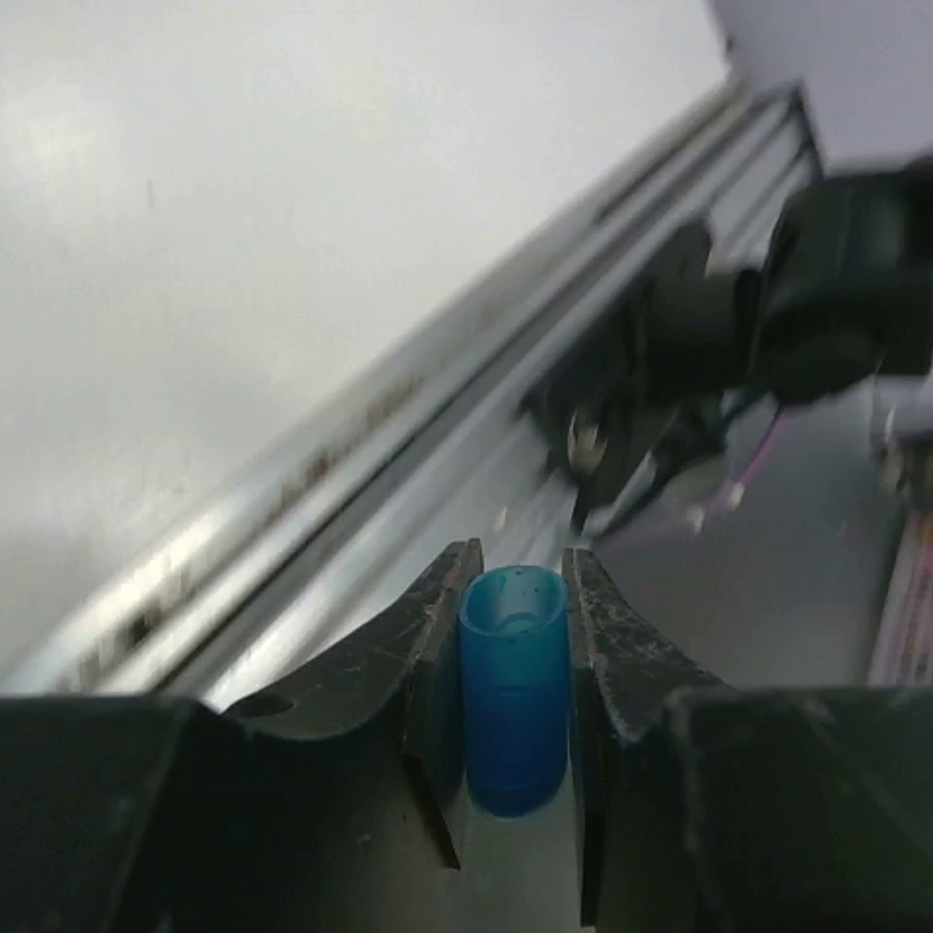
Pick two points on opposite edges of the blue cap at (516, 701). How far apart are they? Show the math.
Real span ≈ 3.5 cm
Opposite edges: (510, 568), (522, 815)
Apparent span = √((522 - 510)² + (815 - 568)²) = 247 px
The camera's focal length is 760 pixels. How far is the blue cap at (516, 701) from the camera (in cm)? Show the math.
Depth = focal length × real span / apparent span = 760 × 3.5 / 247 = 10.8 cm
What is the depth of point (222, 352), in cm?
22.4
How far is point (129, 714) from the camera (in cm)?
3.4
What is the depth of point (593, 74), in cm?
38.0
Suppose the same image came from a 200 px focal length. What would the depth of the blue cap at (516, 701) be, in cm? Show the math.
Depth = focal length × real span / apparent span = 200 × 3.5 / 247 = 2.8 cm
